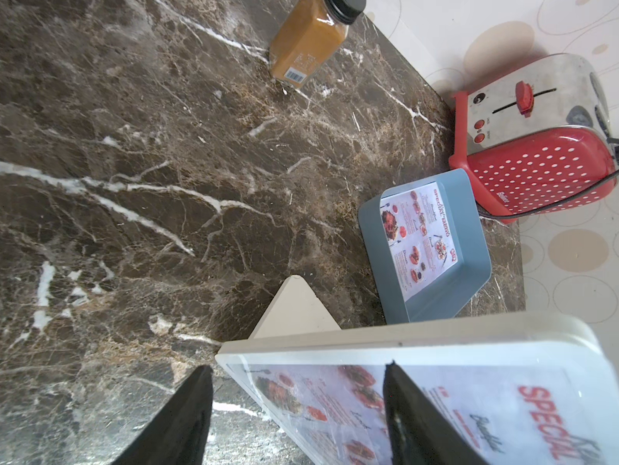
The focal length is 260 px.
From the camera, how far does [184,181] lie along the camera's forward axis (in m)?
0.217

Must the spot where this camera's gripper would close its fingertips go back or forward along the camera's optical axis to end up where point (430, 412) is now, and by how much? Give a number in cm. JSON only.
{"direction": "back", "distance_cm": 2.3}

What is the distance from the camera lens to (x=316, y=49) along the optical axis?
0.252 meters

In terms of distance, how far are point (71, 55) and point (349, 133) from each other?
28.9cm

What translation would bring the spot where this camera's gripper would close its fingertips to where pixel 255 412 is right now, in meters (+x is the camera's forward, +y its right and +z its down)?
(0.132, -0.043, 0.098)

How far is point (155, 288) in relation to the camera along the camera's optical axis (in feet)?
0.633

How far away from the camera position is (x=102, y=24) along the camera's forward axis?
0.641 feet

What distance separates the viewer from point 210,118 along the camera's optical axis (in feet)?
0.784

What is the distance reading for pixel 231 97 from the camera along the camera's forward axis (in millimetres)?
256

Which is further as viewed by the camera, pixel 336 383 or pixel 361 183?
pixel 361 183

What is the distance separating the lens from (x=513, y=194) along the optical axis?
0.520 m

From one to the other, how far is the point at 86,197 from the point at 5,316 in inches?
3.13

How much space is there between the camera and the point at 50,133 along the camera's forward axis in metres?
0.167

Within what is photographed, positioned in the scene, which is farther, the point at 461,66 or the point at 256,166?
the point at 461,66

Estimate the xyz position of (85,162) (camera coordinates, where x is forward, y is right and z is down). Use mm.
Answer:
(177, -160, -46)

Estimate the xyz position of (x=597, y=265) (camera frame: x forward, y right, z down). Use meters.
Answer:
(0.648, 0.677, 0.072)

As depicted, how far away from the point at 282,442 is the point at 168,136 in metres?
0.276

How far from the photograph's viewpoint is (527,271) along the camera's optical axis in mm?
741

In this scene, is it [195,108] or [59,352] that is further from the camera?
[195,108]

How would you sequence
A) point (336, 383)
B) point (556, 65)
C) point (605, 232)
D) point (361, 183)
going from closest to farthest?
point (336, 383)
point (361, 183)
point (556, 65)
point (605, 232)

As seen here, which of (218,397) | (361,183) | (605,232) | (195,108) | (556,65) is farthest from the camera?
(605,232)

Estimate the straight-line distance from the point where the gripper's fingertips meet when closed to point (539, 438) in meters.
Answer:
0.092

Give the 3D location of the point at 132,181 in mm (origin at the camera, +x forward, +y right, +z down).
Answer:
(193, -137, -37)

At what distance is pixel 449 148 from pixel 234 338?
20.93 inches

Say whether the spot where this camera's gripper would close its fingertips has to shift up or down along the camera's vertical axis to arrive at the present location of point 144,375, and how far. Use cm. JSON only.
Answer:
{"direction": "down", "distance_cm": 4.6}

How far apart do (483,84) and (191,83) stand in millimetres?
535

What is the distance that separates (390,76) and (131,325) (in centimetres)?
48.1
